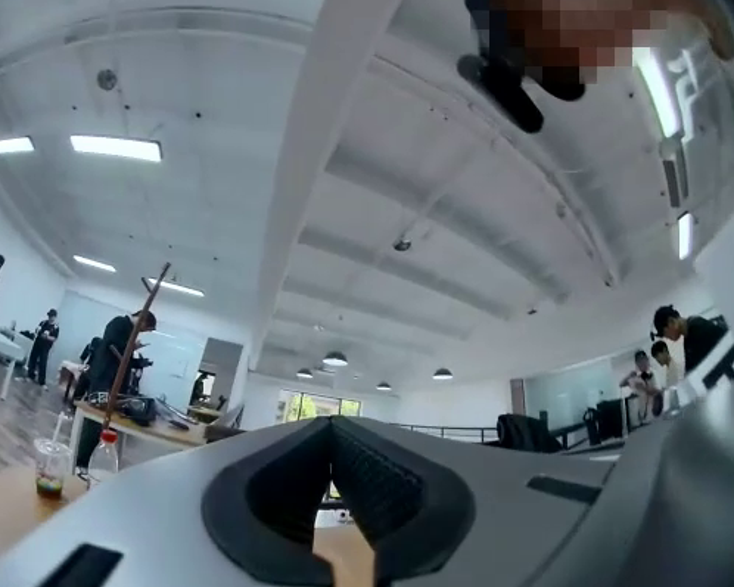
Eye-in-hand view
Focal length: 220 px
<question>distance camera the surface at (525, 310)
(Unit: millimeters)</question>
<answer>5265 mm</answer>
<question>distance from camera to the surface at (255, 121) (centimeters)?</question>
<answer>192.6 cm</answer>
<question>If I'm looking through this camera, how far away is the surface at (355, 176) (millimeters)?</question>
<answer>2473 mm</answer>
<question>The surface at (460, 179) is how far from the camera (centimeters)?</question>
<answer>253.3 cm</answer>
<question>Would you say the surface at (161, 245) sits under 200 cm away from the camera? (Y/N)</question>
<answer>N</answer>
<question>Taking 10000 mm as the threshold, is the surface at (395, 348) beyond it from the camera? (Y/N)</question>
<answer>N</answer>
